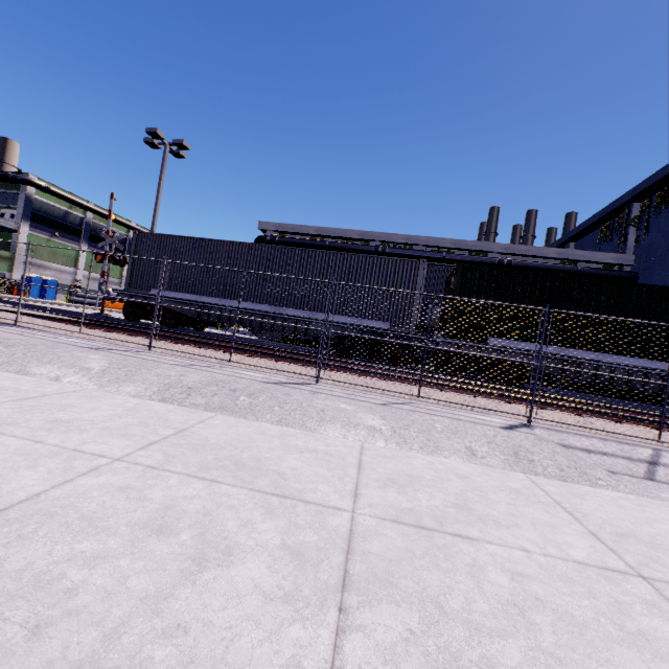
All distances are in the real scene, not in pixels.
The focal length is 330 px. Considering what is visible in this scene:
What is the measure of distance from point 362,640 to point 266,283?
1287 cm

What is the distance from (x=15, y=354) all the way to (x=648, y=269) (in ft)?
111

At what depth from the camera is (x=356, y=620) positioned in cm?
106

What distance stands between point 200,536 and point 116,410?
6.28 ft

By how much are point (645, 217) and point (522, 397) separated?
92.1 feet

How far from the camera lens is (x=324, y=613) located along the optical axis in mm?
1073

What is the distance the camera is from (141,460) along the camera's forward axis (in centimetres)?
194

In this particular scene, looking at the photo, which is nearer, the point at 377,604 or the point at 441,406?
the point at 377,604

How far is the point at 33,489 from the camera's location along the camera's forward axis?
149 centimetres

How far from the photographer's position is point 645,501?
2600mm

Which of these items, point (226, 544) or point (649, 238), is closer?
point (226, 544)

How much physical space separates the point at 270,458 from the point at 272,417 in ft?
7.61

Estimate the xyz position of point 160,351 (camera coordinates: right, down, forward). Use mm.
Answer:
(-4132, 409, 7941)

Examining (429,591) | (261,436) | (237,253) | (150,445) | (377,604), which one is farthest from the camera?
(237,253)

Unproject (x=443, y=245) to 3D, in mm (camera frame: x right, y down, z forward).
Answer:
(9236, -7556, 28281)

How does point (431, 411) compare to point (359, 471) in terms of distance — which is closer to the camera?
point (359, 471)

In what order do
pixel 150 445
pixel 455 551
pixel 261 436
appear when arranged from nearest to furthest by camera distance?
pixel 455 551 → pixel 150 445 → pixel 261 436

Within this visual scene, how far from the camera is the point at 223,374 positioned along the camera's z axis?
6363mm

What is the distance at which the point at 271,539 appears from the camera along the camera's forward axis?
1.40 meters

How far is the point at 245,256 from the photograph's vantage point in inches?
530

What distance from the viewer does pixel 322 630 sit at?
3.31 ft

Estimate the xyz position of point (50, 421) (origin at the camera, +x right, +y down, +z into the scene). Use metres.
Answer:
(-1.95, 0.60, 2.30)

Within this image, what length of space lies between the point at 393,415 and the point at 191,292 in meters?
11.4
